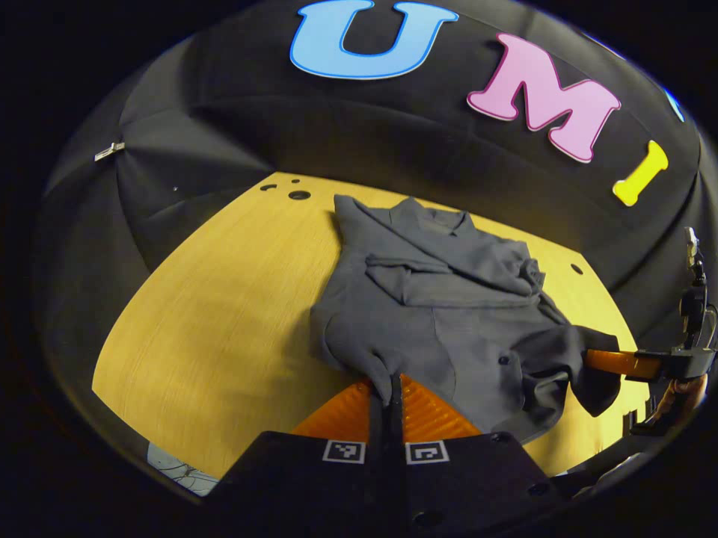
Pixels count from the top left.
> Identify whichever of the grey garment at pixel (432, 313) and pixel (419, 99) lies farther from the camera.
pixel (419, 99)
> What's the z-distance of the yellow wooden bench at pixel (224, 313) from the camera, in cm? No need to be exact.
27 cm
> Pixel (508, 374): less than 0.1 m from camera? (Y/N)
N
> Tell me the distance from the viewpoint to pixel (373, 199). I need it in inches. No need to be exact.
23 in
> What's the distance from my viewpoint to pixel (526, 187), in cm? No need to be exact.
46 cm
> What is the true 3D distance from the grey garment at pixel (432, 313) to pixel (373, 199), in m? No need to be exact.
0.39 m
